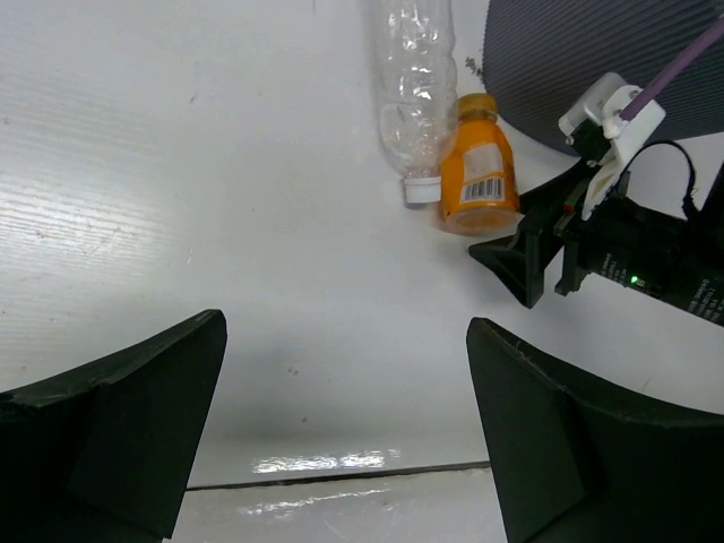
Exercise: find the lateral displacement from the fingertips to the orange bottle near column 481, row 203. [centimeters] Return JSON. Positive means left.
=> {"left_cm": -10}
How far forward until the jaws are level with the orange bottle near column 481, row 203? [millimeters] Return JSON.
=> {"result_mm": 191}
